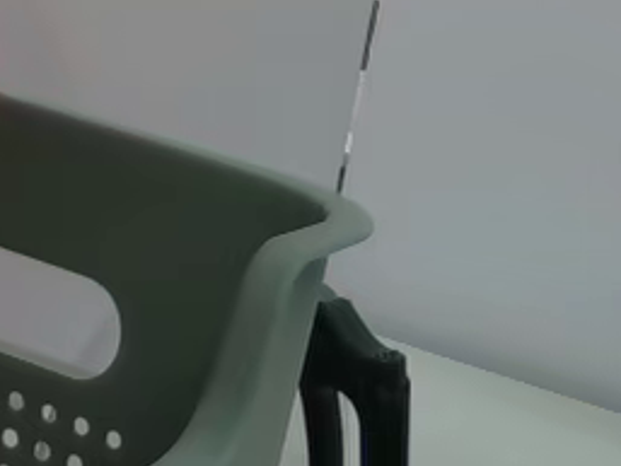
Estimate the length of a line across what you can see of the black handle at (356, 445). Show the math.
Real span: about 3.8 cm
Edge pixels: (308, 445), (407, 445)
Apparent span = 407 - 308 = 99 px
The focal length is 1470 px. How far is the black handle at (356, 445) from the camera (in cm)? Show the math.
Distance = focal length * real span / apparent span = 1470 * 3.8 / 99 = 56.4 cm
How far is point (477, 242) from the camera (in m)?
0.934
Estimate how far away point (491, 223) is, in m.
0.927
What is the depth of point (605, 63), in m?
0.881
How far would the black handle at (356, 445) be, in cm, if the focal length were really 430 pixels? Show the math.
Distance = focal length * real span / apparent span = 430 * 3.8 / 99 = 16.5 cm
